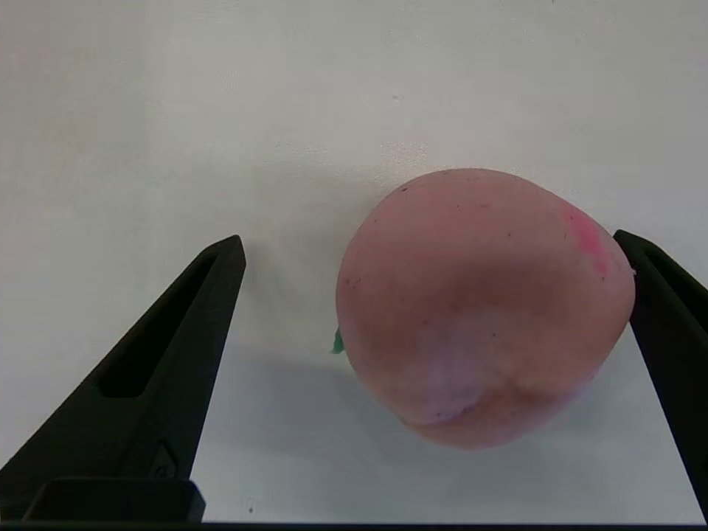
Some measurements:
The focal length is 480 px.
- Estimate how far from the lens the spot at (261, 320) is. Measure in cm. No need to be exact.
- 17 centimetres from the camera.
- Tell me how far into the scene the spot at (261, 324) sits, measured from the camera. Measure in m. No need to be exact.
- Roughly 0.17 metres.
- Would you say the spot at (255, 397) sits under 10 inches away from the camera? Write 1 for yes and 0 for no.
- 1
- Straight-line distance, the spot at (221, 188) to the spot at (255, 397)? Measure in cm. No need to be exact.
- 8 centimetres
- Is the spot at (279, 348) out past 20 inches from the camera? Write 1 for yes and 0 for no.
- 0
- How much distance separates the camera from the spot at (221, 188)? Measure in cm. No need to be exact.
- 16 centimetres or so.
